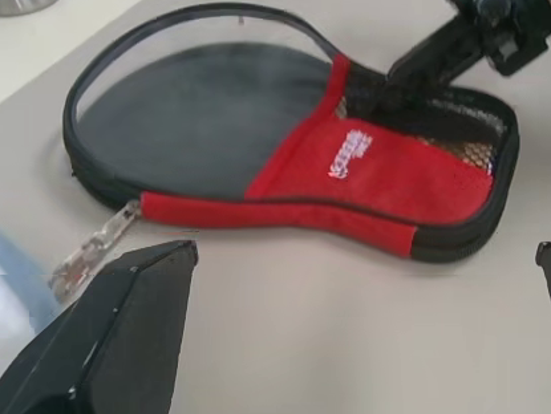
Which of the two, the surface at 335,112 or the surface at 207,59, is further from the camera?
The surface at 207,59.
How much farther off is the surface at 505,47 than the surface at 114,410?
209 mm.
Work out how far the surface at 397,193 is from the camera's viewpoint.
283 mm.
